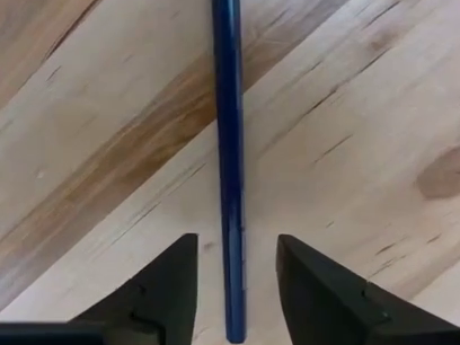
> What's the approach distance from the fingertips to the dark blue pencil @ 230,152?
approximately 1.0 cm
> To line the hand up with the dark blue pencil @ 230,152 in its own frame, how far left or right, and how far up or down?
0.4 cm to the left, then 2.8 cm up
